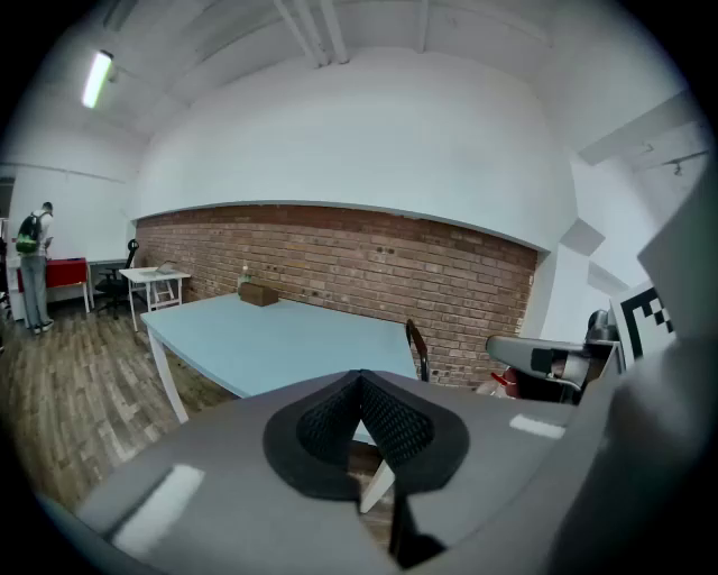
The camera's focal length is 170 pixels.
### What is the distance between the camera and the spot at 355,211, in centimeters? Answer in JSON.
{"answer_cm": 100.2}

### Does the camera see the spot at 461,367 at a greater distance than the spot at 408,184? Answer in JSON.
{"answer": true}

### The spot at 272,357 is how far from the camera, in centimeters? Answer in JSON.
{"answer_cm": 49.0}

